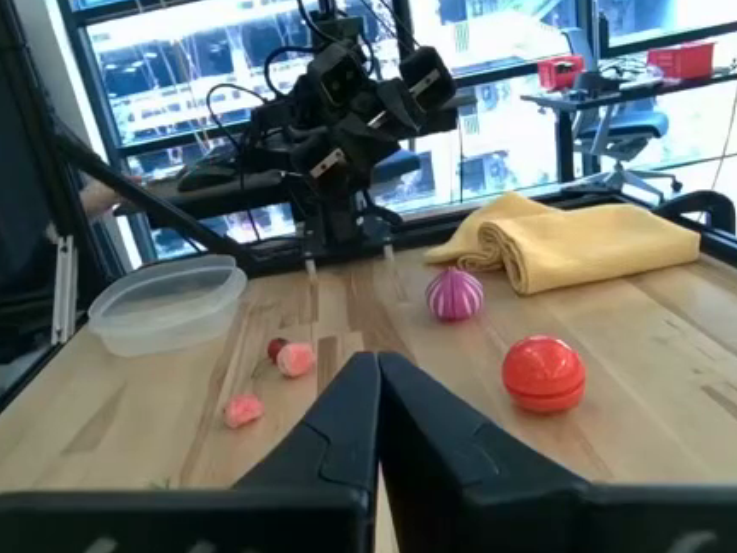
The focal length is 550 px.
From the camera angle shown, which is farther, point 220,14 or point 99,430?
point 220,14

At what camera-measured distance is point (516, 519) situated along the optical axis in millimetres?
46

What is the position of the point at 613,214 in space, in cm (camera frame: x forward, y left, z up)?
(65.1, -27.8, 7.1)

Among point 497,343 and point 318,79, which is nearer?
point 497,343

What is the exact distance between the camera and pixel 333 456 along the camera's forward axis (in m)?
0.065

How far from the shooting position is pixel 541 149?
3.518 metres

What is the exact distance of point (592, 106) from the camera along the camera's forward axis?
7.898 feet

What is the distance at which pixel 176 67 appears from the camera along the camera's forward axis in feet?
10.925

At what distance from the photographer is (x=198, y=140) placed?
345.6 centimetres

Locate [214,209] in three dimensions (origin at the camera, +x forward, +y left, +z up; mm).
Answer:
(1154, 328, 143)

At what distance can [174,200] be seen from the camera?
1137 millimetres

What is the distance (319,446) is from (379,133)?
21.60 inches

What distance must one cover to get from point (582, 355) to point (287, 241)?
1.639 ft

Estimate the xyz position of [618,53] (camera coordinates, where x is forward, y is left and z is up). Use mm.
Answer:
(3456, -1505, 1348)

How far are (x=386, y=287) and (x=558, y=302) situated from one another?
19.7cm

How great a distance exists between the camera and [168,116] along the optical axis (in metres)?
3.398

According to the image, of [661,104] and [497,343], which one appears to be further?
[661,104]

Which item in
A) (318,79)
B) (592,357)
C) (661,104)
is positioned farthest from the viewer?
(661,104)

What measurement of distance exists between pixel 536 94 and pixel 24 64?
2729 millimetres

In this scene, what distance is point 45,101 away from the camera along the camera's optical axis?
660mm

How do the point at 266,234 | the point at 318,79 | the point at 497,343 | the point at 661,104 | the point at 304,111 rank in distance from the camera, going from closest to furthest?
the point at 497,343 < the point at 318,79 < the point at 304,111 < the point at 266,234 < the point at 661,104

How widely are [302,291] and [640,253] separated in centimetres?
37.7

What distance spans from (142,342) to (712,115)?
394.8 centimetres
